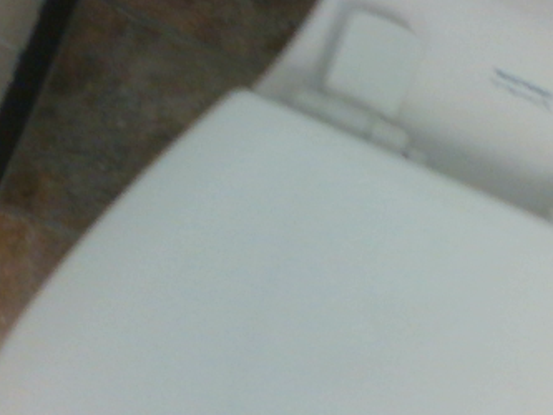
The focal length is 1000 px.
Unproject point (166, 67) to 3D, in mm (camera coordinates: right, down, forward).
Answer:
(-95, -122, 869)

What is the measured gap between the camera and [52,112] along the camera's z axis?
87.5 cm

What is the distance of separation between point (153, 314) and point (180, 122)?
462 mm

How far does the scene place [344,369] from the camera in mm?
414

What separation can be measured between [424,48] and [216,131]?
120 mm

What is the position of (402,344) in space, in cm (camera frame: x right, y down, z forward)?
(5.2, 5.6, 41.4)

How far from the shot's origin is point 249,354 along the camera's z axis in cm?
41.8

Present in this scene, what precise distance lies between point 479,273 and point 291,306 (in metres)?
0.08

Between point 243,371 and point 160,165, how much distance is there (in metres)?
0.09

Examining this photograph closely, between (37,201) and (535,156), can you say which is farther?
(37,201)

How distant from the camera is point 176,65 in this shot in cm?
86.9

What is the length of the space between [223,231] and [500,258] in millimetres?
116

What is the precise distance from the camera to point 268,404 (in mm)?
416

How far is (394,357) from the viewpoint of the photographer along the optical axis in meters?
0.41

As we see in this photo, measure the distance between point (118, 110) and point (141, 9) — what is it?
0.09m

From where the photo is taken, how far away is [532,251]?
16.33 inches

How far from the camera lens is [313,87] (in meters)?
0.49

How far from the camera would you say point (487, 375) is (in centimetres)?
41.1

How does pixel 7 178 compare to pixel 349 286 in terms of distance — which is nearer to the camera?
pixel 349 286

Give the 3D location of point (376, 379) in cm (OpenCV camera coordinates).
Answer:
(4.1, 7.0, 41.3)
